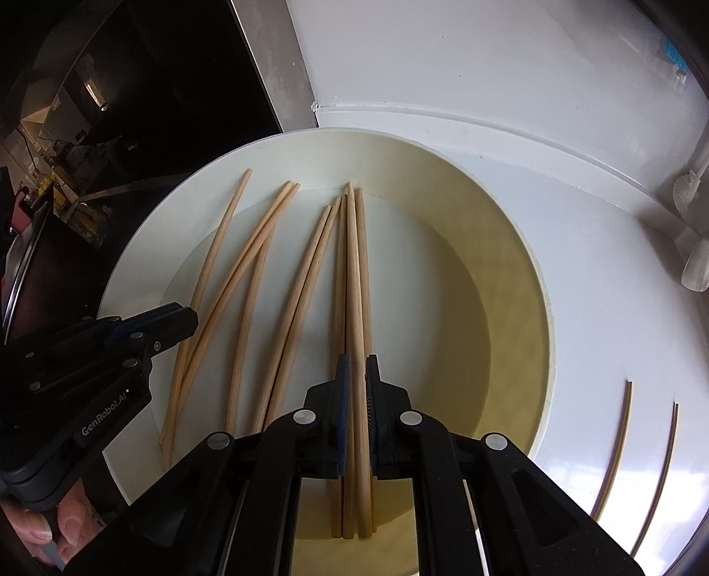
Measured from the camera, the round cream plate located at x=133, y=266 is 17 centimetres away.
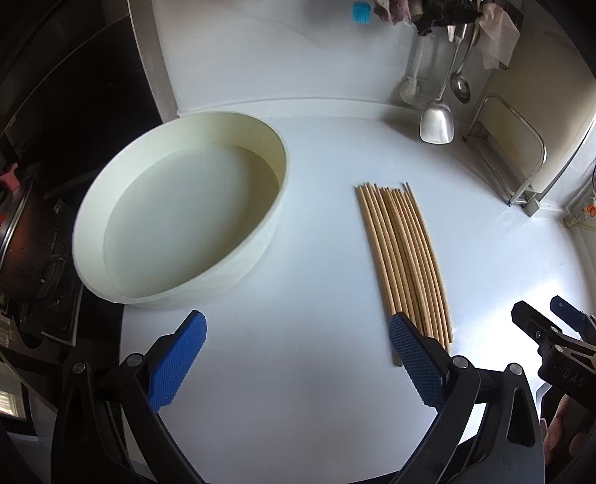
Measured from the camera, the surface at x=377, y=69 is 33 centimetres away.
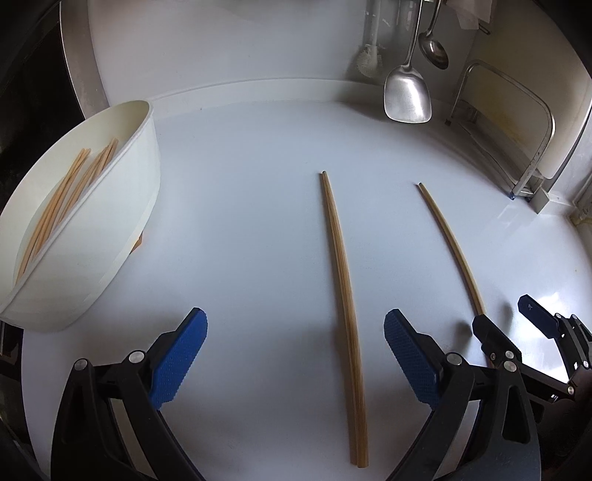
Measured from the camera, the white oval container located at x=110, y=222 is 11 centimetres away.
